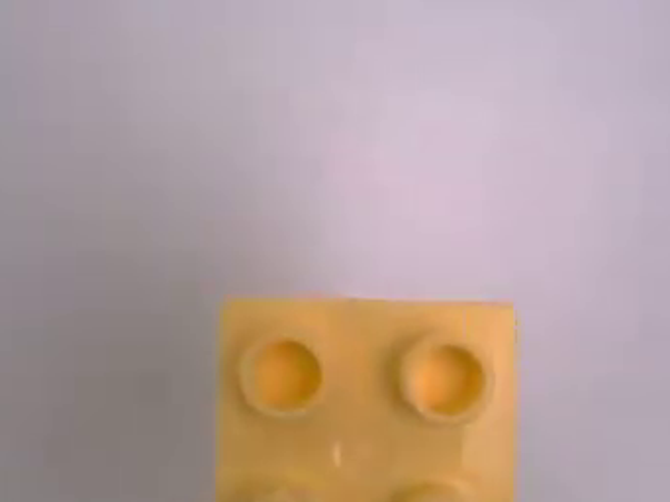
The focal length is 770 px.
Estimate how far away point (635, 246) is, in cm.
18.5
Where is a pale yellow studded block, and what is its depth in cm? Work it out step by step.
Position in the image: (367, 414)
Edges: (215, 487), (511, 495)
Apparent size = √((511 − 215)² + (495 − 487)²) = 296 px
True size ≈ 3.2 cm
Distance from the camera = focal length × true size ÷ apparent size = 770 × 3.2 ÷ 296 = 8.3 cm
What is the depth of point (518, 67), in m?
0.176
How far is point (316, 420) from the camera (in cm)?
8.2
